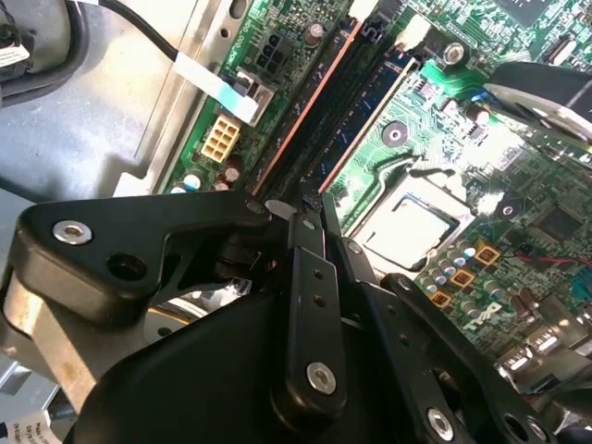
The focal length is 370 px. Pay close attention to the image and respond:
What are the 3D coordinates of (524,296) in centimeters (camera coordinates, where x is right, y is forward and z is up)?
(13.8, 21.8, -4.5)

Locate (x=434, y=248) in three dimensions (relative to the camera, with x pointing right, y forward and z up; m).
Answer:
(0.074, 0.195, -0.014)

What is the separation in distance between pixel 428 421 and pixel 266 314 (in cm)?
3.8

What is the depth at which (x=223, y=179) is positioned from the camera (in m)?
0.17

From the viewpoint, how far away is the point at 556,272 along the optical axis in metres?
0.21

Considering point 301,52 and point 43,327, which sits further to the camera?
point 301,52

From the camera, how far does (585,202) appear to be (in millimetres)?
186

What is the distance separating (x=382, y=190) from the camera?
178 millimetres

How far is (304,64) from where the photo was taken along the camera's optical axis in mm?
150

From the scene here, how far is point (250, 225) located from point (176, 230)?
0.02 meters

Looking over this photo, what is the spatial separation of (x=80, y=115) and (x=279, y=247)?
0.14 metres

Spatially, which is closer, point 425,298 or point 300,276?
point 300,276

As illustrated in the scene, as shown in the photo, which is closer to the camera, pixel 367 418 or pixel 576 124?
pixel 367 418

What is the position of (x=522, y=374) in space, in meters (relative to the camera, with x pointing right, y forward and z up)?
(0.150, 0.239, -0.101)

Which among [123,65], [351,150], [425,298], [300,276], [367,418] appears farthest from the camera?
[123,65]

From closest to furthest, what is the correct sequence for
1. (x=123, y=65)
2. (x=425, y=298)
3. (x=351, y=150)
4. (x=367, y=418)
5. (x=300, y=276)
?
(x=367, y=418)
(x=300, y=276)
(x=425, y=298)
(x=351, y=150)
(x=123, y=65)

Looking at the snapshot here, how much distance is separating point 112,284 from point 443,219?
0.534 feet

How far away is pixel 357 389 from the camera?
7.2 centimetres

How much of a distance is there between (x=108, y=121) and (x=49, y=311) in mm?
141

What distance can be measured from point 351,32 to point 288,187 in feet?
0.24

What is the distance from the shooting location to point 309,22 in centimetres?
14.3

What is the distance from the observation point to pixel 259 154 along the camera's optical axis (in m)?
0.17

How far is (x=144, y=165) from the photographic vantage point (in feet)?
0.63
